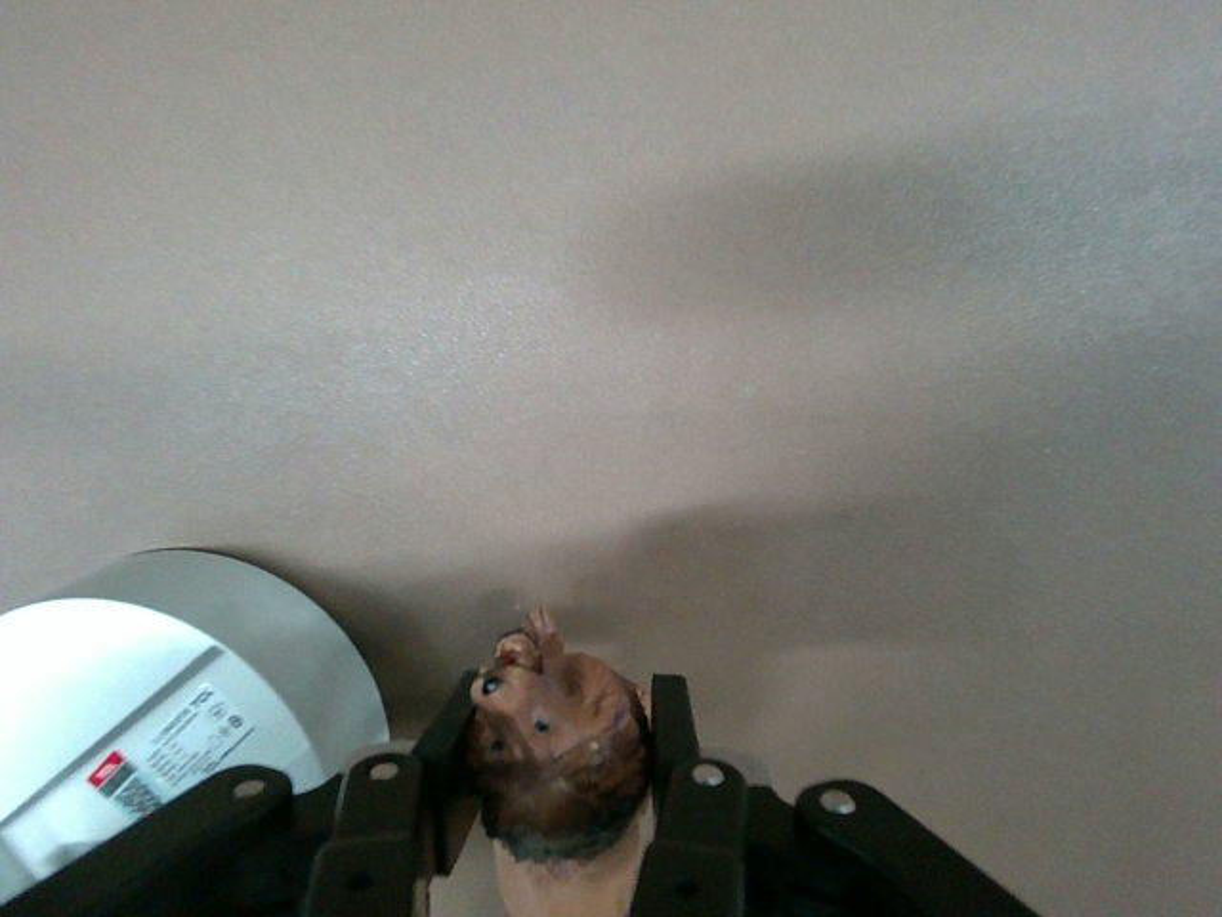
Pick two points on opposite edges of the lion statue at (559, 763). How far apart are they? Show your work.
Real size ≈ 3.1 cm
Edge pixels: (468, 763), (648, 763)
Apparent size = 648 - 468 = 180 px
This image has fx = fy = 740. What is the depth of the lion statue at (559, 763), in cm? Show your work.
Depth = focal length · real size / apparent size = 740 · 3.1 / 180 = 12.7 cm
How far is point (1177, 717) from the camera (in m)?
0.199
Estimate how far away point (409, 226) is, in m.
0.189
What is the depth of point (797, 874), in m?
0.105
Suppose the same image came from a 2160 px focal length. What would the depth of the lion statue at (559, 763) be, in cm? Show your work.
Depth = focal length · real size / apparent size = 2160 · 3.1 / 180 = 37.2 cm
